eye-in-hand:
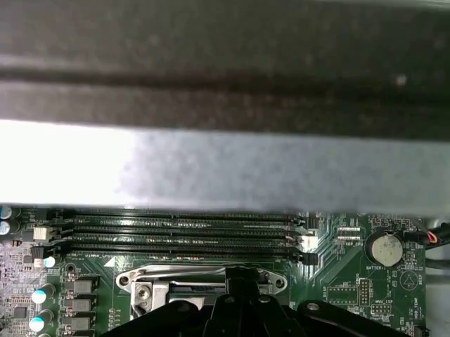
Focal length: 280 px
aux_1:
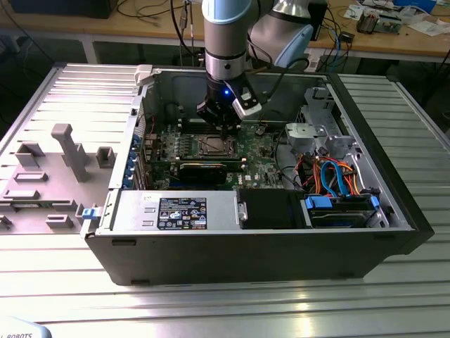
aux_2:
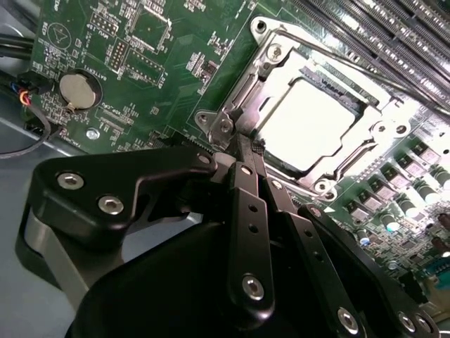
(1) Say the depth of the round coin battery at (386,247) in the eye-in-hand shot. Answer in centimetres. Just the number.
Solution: 17.1
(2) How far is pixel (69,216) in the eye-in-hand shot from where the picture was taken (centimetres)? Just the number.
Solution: 16.2
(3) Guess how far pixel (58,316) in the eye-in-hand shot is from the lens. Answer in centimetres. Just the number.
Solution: 16.2
